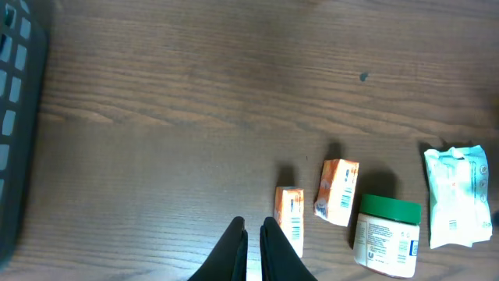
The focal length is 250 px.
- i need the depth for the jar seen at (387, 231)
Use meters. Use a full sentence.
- From the viewpoint of this photo, the jar seen at (387, 231) is 0.280 meters away.
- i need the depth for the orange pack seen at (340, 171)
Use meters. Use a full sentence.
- From the viewpoint of this photo, the orange pack seen at (340, 171) is 0.293 meters away.
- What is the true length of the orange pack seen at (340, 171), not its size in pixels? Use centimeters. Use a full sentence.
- Measured end to end, the orange pack seen at (340, 171) is approximately 7.1 centimeters.
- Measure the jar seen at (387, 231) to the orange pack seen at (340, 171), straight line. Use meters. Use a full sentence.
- A string stretched from the jar seen at (387, 231) to the orange pack seen at (340, 171) would measure 0.082 meters.
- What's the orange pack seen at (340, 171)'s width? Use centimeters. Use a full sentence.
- The real width of the orange pack seen at (340, 171) is roughly 4.2 centimeters.
